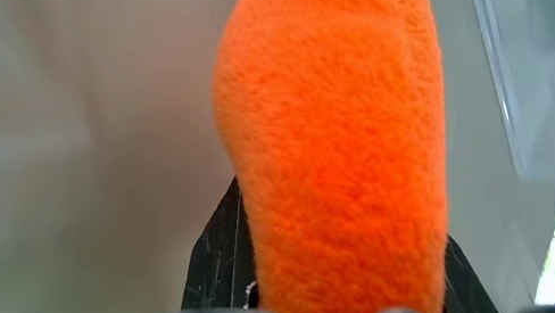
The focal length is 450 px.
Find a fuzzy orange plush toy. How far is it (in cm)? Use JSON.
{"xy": [330, 113], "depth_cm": 6.1}
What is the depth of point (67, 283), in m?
0.086
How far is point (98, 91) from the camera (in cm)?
8.9
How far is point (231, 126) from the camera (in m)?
0.069
